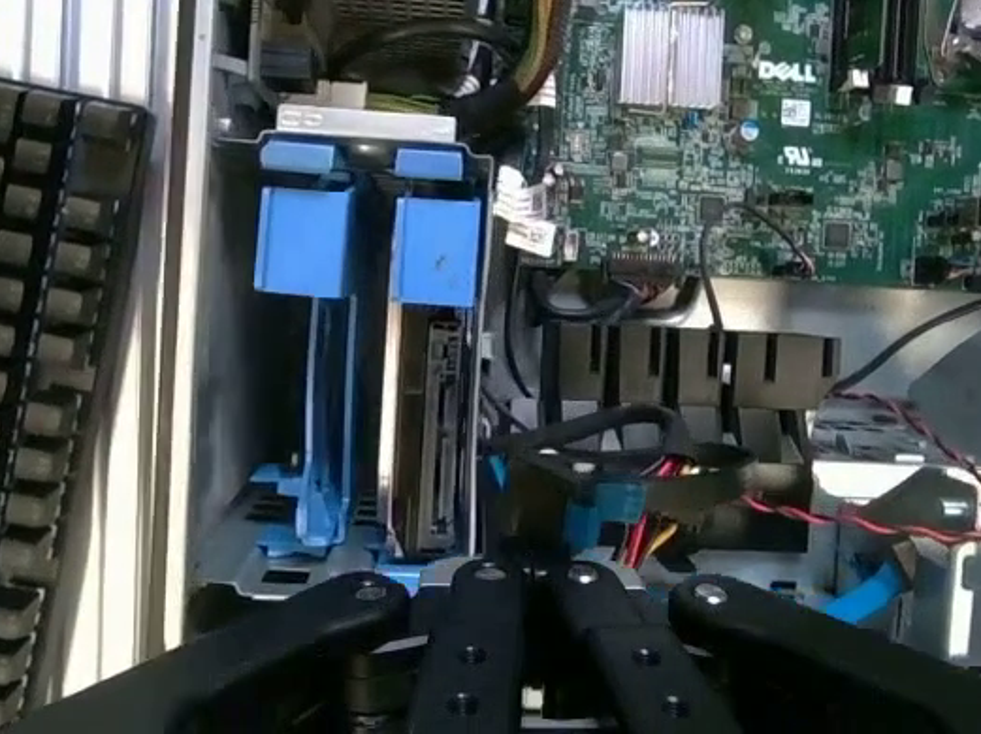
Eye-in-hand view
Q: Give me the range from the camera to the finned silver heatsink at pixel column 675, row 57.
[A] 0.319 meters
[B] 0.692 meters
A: [A] 0.319 meters
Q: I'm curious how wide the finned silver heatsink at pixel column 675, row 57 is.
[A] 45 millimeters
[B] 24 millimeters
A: [A] 45 millimeters
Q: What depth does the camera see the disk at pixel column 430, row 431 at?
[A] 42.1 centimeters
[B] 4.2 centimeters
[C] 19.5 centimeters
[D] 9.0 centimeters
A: [C] 19.5 centimeters
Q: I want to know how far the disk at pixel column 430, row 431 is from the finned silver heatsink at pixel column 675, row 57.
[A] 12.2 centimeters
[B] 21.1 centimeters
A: [B] 21.1 centimeters
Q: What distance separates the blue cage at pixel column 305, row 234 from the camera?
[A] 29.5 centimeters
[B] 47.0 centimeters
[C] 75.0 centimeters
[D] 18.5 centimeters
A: [D] 18.5 centimeters
